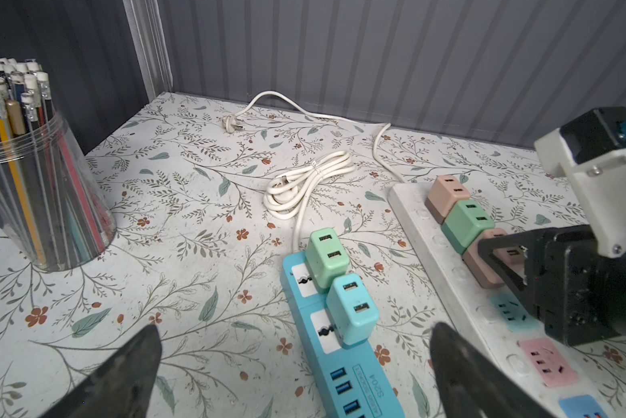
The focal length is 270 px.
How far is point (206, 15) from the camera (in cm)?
55.4
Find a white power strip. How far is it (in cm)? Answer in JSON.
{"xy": [469, 302], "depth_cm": 27.3}
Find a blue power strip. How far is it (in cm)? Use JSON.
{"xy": [360, 400], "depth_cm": 20.7}
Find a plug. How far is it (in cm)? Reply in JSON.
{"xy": [351, 307], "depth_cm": 21.2}
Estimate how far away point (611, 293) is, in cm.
17.5
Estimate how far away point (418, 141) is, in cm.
55.1
